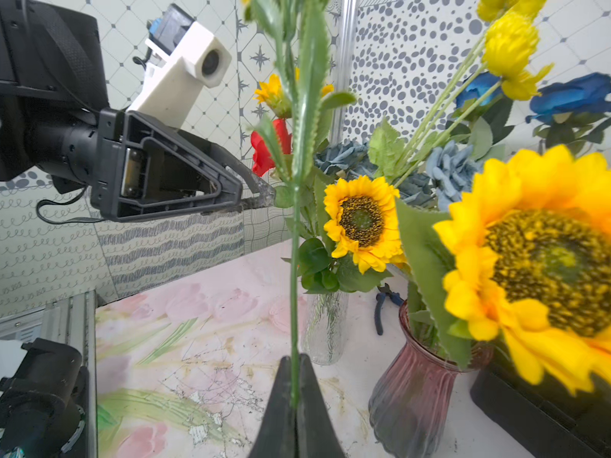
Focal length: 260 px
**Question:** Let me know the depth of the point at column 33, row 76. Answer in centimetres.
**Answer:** 16.7 centimetres

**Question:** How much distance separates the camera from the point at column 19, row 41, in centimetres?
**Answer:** 15.9 centimetres

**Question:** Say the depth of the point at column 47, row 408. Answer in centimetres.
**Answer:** 29.1 centimetres

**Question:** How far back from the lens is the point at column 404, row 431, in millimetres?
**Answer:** 357 millimetres

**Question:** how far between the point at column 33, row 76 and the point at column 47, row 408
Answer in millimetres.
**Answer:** 346 millimetres

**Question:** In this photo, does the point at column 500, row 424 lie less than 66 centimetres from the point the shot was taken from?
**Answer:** Yes

